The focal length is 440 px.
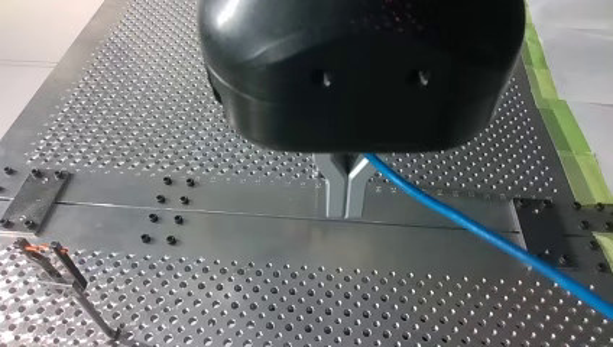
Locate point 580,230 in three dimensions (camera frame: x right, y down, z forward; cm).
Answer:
(32.8, 5.3, 53.8)

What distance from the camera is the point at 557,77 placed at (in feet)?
2.440

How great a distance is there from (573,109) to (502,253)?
0.325 meters

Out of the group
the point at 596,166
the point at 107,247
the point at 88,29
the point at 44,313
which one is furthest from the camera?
the point at 88,29

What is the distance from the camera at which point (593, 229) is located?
0.539 meters

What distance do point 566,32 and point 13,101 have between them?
179.8 centimetres

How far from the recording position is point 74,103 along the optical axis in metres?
0.676

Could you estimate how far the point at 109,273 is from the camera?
0.489 meters

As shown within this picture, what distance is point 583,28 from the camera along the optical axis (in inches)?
33.61

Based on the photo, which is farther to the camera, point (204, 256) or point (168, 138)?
point (168, 138)

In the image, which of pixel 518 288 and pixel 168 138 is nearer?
pixel 518 288

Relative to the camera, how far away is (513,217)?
21.59 inches

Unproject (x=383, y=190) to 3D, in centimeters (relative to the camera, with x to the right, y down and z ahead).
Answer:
(9.5, 0.4, 57.5)

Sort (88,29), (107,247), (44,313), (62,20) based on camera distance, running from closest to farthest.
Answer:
(44,313) → (107,247) → (88,29) → (62,20)

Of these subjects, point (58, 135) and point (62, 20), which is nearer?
point (58, 135)

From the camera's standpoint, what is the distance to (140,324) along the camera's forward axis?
453 millimetres

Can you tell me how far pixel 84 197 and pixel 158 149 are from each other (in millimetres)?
113

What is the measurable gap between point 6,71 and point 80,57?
1.339m

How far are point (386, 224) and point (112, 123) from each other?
42.5cm

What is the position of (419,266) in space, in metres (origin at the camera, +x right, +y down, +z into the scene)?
(0.124, 0.091, 0.502)

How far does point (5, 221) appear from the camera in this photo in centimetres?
51.9

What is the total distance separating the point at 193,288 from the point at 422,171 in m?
0.332

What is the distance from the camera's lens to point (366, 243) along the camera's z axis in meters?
0.521
